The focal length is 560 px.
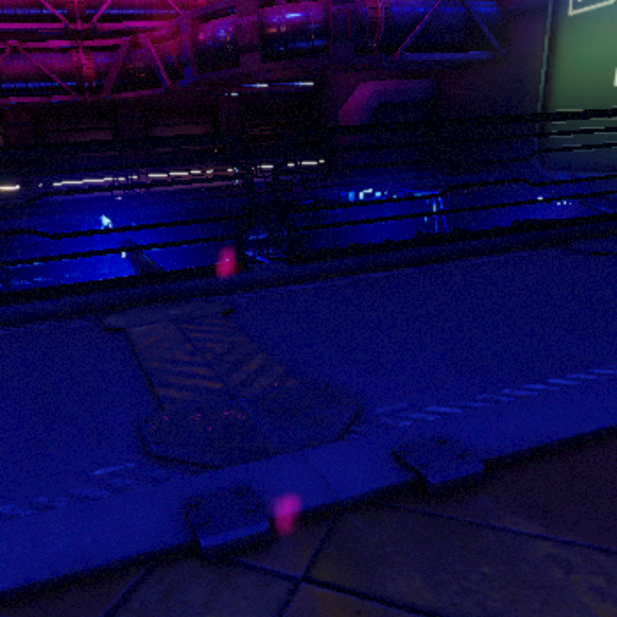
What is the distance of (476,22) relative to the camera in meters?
20.4

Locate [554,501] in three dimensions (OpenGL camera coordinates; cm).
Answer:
(81, -65, -191)

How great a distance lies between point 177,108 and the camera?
1125 inches

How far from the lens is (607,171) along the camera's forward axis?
1757 centimetres

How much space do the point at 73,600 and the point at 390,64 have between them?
2153cm

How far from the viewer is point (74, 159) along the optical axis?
26782 mm

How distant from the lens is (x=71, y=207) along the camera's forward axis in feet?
62.0

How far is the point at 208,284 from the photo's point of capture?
5.37 meters

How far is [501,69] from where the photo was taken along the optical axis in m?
21.7

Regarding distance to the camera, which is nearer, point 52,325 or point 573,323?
point 573,323

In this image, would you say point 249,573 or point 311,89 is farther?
point 311,89

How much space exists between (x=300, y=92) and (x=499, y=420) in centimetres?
3074

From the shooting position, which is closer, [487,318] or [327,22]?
[487,318]

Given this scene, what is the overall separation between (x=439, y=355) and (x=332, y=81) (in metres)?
28.2

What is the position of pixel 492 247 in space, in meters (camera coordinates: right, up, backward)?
(2.02, 0.63, -6.66)

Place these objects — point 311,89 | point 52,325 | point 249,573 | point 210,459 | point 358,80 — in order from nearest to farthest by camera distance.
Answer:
point 249,573 → point 210,459 → point 52,325 → point 358,80 → point 311,89

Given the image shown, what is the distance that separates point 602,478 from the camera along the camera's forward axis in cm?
204

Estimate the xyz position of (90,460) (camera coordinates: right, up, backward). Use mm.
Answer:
(-989, -696, -2406)

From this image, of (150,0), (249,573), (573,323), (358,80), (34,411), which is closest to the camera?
(249,573)

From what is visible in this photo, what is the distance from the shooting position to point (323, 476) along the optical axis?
1996mm

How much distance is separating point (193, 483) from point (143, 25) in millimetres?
26135

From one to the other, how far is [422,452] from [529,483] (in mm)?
373

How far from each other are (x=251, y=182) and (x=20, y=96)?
23332 millimetres
